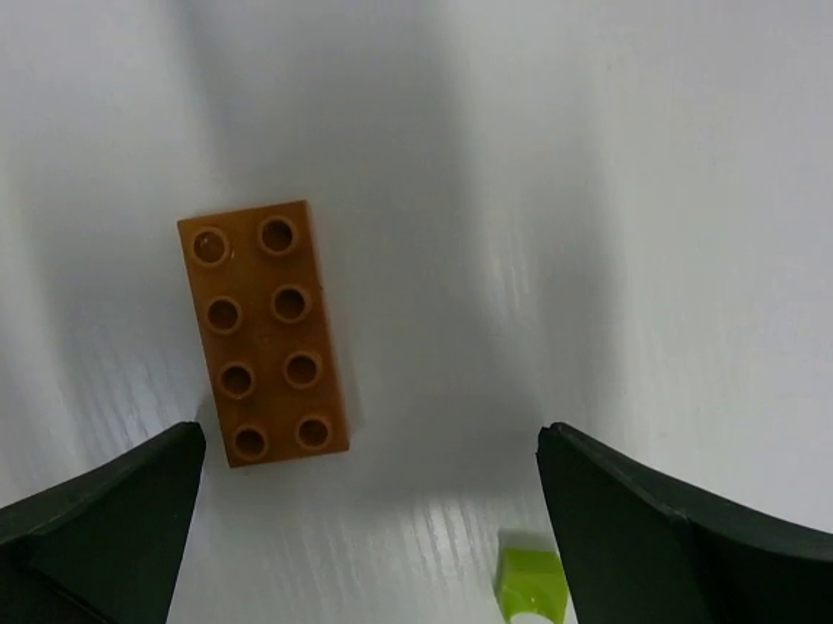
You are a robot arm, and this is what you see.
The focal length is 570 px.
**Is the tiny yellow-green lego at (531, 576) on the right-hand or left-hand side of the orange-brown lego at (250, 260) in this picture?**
right

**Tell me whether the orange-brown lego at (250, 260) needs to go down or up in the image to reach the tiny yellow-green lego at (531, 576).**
down

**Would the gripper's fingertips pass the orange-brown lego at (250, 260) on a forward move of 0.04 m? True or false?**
True

